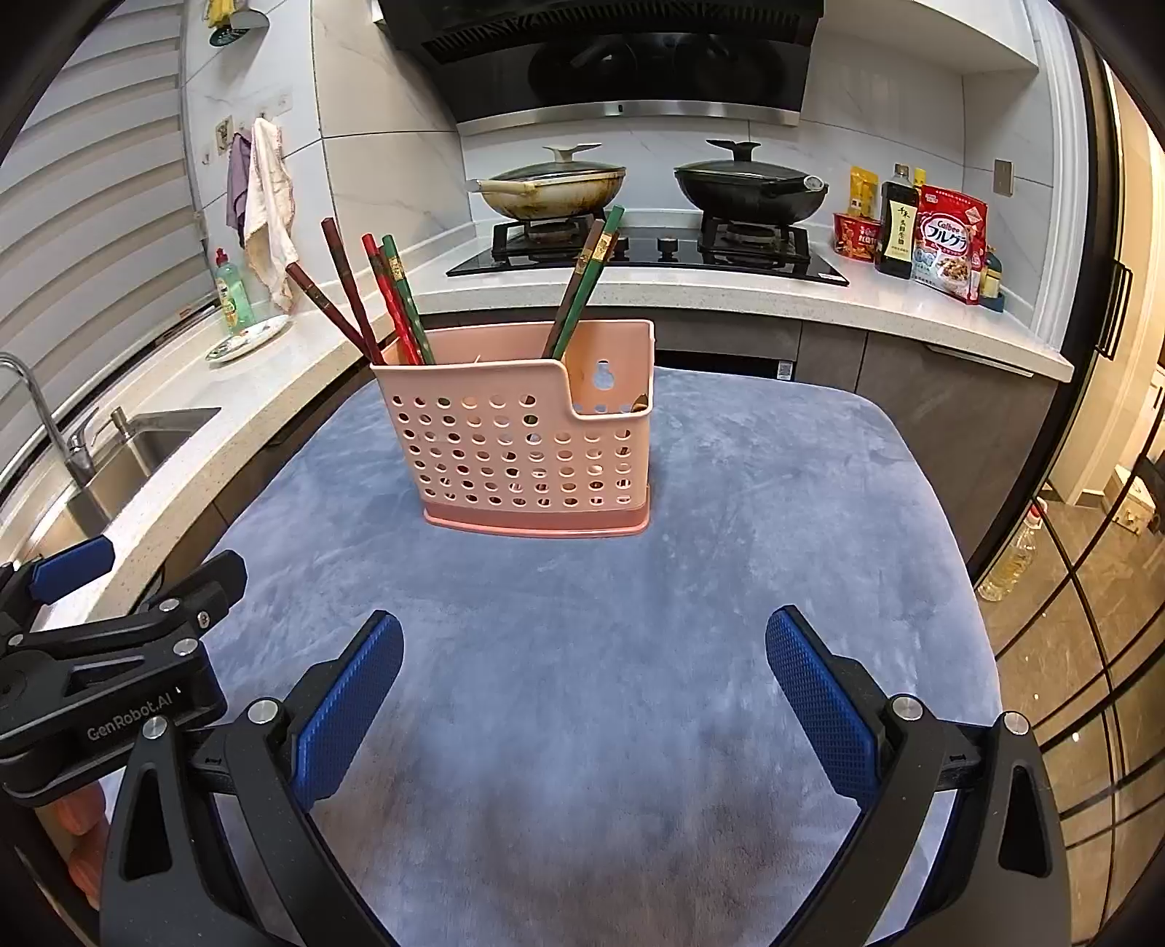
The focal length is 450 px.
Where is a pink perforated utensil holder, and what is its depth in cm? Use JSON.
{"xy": [515, 442], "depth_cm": 29.0}
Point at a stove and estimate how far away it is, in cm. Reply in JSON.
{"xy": [721, 245], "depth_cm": 79.9}
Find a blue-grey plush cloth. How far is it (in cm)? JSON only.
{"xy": [584, 757], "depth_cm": 21.7}
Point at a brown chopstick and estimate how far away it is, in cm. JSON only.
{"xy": [297, 274], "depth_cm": 20.8}
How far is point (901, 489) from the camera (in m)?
0.349
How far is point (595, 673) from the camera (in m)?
0.257
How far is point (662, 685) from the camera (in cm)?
24.7
